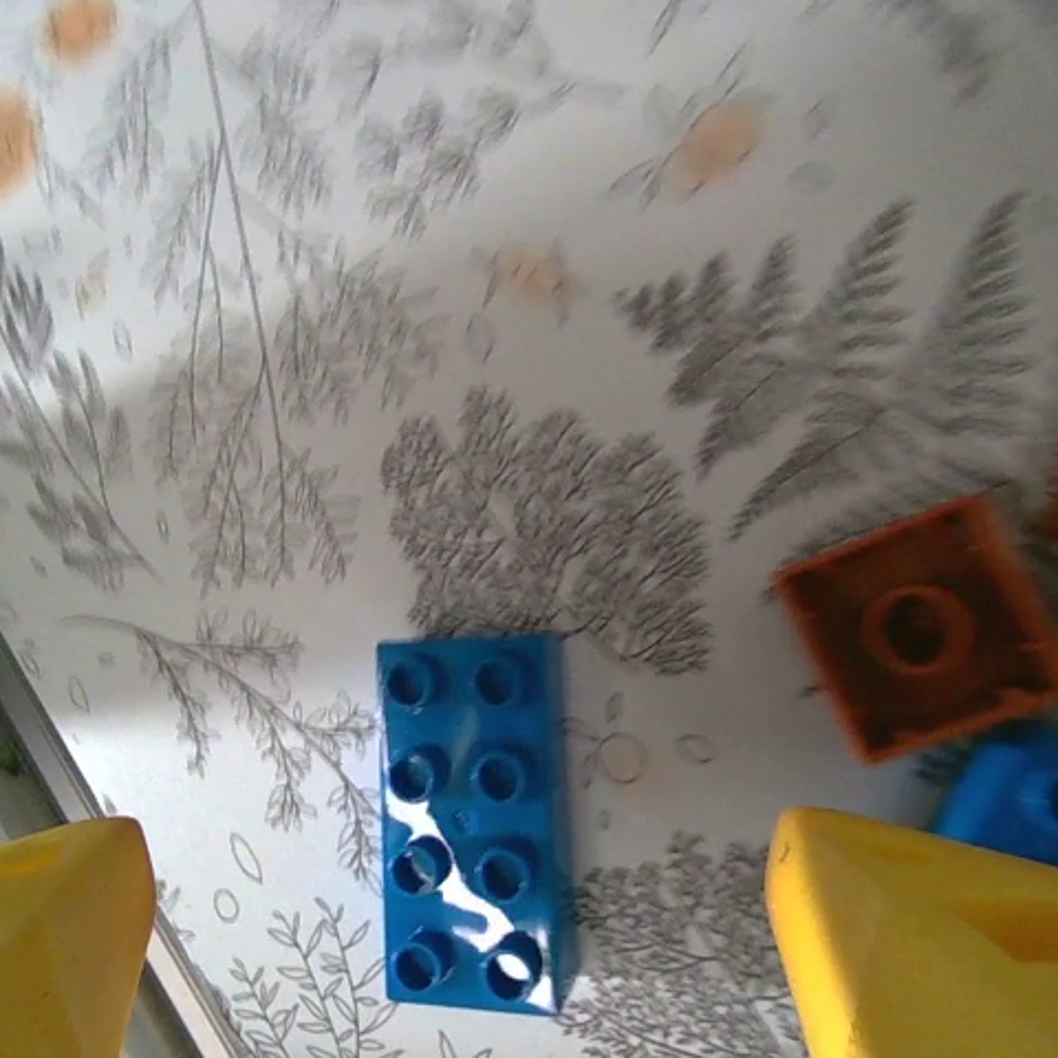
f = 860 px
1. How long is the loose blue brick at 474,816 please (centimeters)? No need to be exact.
About 6 cm
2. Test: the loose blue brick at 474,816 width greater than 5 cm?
No
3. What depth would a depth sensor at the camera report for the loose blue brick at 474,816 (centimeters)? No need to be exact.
About 15 cm
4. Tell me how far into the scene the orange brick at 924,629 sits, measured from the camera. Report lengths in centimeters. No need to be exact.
About 13 cm
